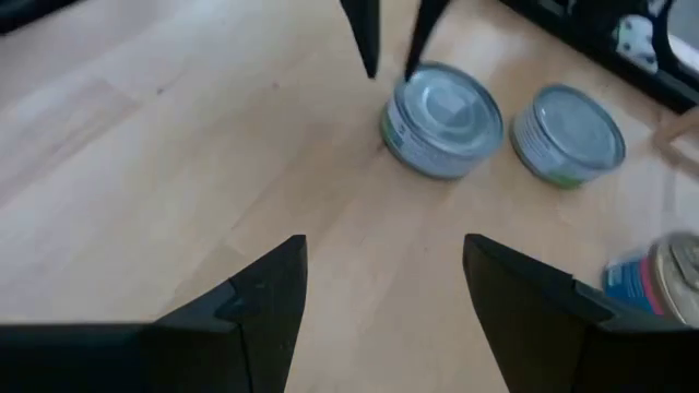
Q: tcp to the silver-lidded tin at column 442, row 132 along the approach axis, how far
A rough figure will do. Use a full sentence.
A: The forward distance from the fingertips along the tool axis to the silver-lidded tin at column 442, row 132 is 5 in.
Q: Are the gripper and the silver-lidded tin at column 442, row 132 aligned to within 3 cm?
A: No.
